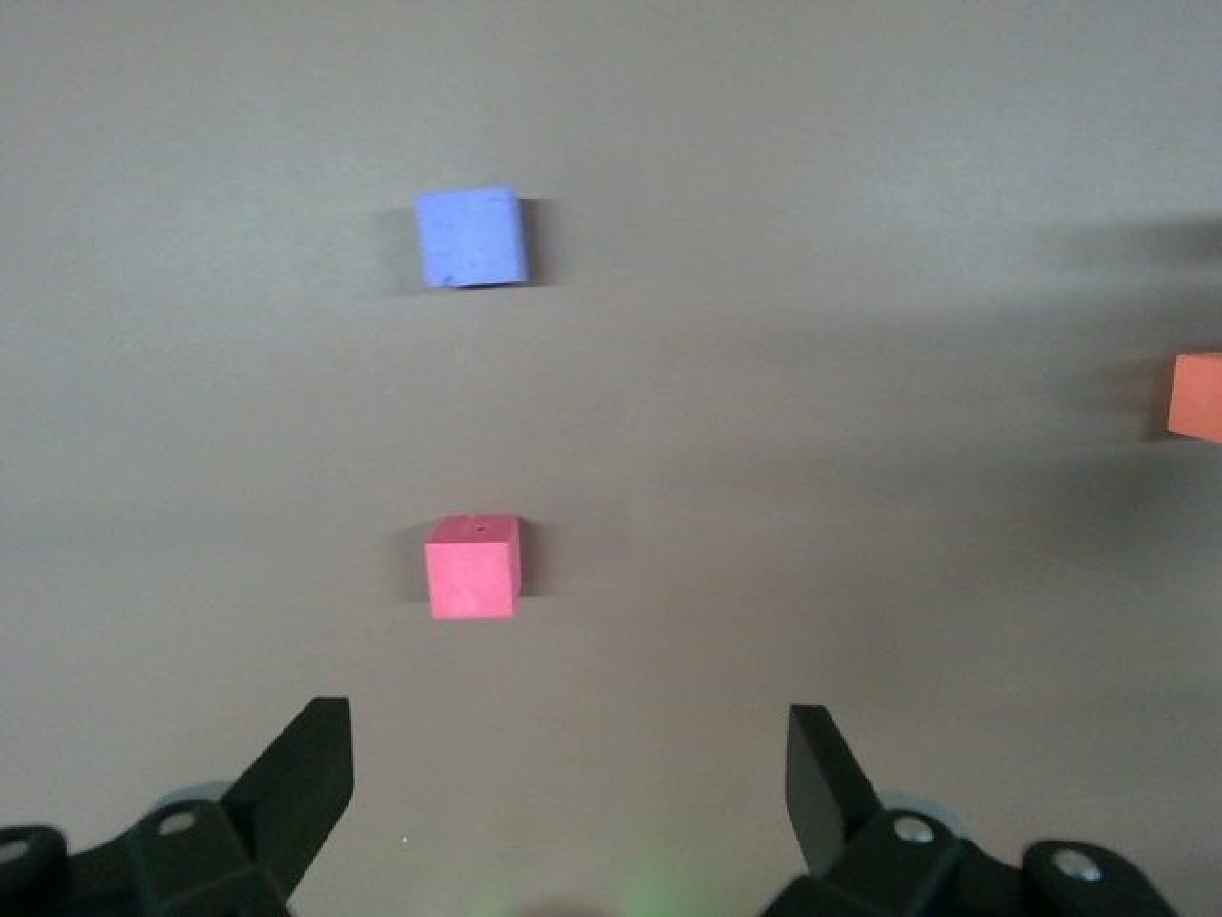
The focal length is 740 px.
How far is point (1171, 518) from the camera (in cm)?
59.6
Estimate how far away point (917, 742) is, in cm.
64.2
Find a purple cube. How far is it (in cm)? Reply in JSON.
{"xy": [472, 237], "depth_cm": 48.1}
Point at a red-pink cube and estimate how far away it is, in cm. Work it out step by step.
Pixel: (472, 566)
Edge pixels: (478, 514), (478, 618)
Span in pixels = 618 - 514 = 104 px
Actual span ≈ 7.9 cm
Distance = focal length · actual span / span in pixels = 740 · 7.9 / 104 = 56.2 cm
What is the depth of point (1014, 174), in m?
0.530
